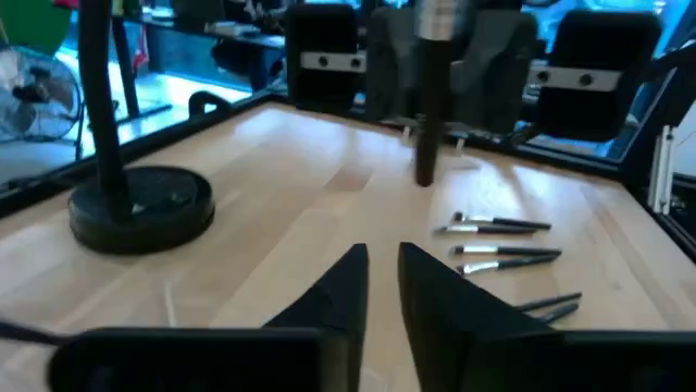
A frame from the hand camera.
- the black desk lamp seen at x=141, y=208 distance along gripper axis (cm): 20.1
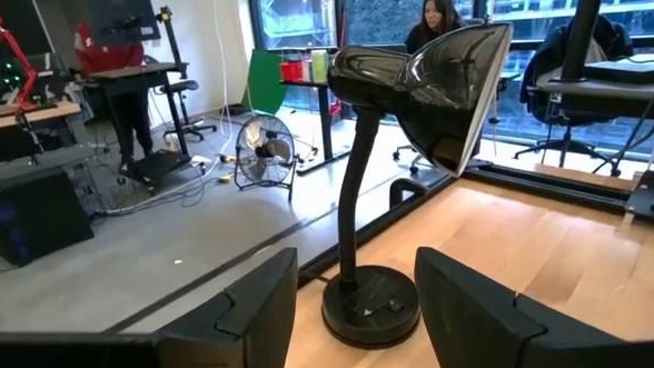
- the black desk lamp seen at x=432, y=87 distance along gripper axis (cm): 22.1
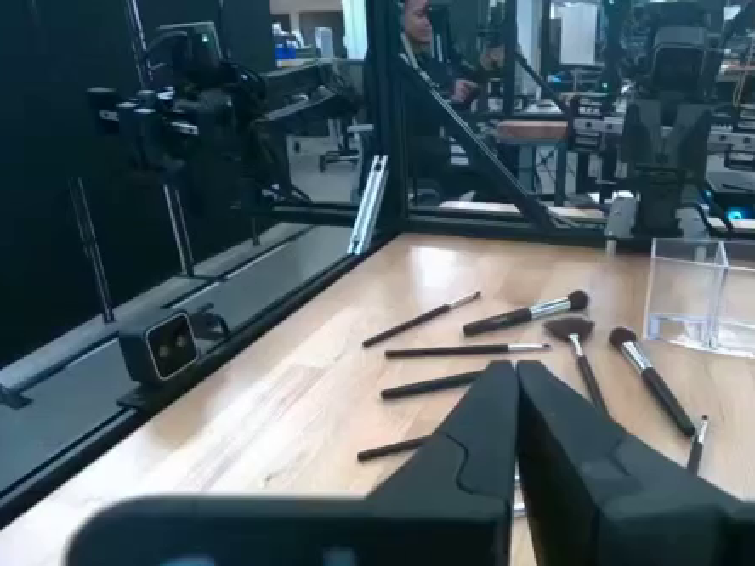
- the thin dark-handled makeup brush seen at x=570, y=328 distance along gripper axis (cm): 36.6
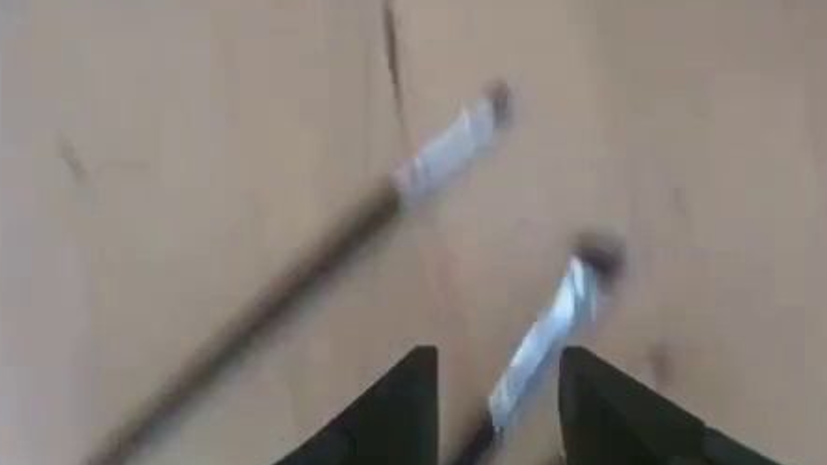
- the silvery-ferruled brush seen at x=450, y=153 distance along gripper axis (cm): 5.6
